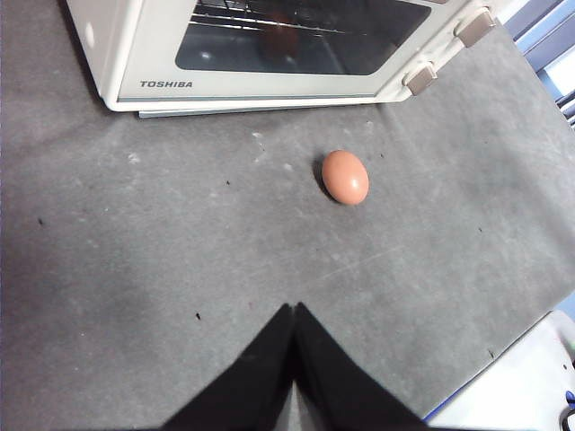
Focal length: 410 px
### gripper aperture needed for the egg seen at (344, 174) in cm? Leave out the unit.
4.5

